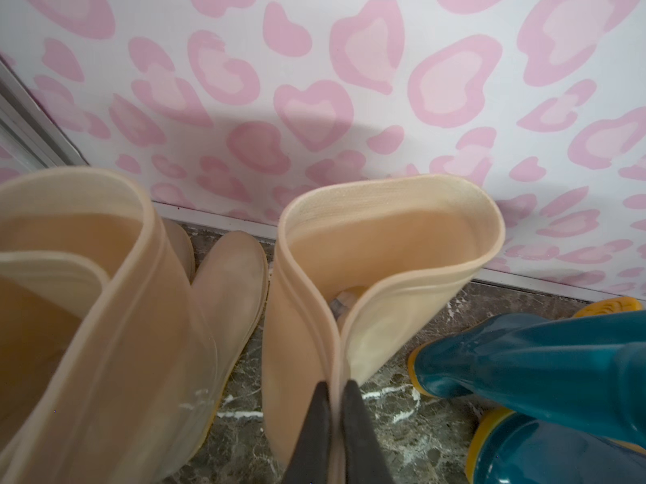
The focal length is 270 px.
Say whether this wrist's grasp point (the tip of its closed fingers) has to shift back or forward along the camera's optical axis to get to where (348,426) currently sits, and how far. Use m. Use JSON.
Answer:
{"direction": "back", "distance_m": 0.024}

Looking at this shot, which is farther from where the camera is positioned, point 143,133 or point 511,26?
point 143,133

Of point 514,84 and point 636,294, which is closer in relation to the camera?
point 514,84

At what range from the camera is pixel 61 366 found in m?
0.083

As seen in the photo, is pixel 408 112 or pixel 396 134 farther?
pixel 396 134

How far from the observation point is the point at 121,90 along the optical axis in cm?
26.4

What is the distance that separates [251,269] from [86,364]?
0.249m

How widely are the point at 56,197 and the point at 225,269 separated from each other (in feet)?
0.709

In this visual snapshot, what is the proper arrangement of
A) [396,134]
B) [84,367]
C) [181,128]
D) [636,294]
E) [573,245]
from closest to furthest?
[84,367] < [396,134] < [181,128] < [573,245] < [636,294]

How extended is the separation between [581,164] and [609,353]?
22.8cm

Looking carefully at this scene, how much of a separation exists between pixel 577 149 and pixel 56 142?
21.69 inches

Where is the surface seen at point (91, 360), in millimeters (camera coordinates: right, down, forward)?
(-74, 36, 90)

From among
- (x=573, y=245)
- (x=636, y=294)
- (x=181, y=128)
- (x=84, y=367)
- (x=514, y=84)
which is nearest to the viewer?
(x=84, y=367)

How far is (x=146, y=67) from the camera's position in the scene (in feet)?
0.790

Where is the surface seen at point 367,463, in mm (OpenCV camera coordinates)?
(10, 47, 60)

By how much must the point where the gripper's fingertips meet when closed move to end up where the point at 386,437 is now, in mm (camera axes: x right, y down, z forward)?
(71, 166, 221)

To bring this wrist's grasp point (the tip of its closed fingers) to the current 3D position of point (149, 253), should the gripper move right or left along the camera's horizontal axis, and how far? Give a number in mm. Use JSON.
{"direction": "left", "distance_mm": 71}

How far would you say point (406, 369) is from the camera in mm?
351

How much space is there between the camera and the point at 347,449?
65 millimetres

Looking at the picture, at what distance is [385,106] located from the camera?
240mm

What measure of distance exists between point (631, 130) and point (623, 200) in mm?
109

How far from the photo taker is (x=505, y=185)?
0.299m

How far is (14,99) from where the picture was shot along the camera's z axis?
273 millimetres

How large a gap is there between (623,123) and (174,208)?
520 millimetres

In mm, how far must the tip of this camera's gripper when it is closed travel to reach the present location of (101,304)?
82

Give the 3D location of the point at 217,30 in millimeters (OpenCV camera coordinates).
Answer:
(-79, -149, 208)

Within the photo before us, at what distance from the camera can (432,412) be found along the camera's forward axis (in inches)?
13.15
